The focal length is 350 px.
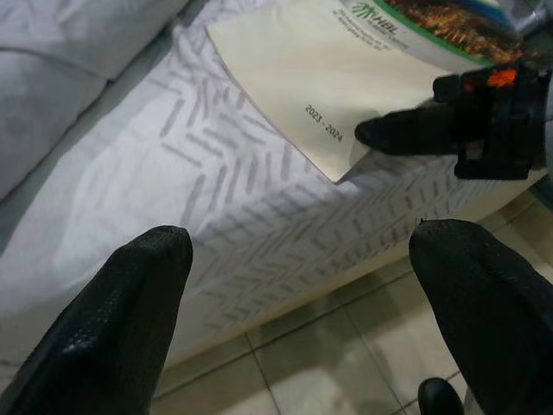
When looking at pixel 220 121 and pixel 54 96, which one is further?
pixel 220 121

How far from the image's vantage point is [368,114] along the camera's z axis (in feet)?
0.932

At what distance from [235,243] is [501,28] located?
0.332 m

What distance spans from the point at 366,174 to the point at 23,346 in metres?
0.280

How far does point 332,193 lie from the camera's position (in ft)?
0.873

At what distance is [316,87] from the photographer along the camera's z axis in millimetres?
291

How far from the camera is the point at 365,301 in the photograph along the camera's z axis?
67.4cm

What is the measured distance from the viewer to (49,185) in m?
0.229

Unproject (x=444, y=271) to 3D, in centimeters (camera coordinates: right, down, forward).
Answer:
(4.1, 1.5, 8.2)

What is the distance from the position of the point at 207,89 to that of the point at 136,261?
234mm

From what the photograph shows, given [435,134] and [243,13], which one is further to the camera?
[243,13]

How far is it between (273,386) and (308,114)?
504 mm

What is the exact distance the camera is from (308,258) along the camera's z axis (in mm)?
338

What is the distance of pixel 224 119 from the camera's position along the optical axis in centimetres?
26.9

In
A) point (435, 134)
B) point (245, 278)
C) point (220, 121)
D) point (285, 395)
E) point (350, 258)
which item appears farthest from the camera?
point (285, 395)

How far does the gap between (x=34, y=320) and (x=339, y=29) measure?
13.70 inches

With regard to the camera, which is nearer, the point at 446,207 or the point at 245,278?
the point at 245,278

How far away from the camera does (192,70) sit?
0.289m

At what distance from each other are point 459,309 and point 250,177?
19.2 centimetres

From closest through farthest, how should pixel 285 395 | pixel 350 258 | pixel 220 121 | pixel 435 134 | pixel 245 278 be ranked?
pixel 435 134
pixel 220 121
pixel 245 278
pixel 350 258
pixel 285 395

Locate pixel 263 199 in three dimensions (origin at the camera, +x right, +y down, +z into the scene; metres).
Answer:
(-0.008, -0.006, 0.251)

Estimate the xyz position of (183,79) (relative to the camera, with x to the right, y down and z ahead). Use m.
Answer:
(-0.075, -0.104, 0.282)

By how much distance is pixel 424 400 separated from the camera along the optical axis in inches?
23.42
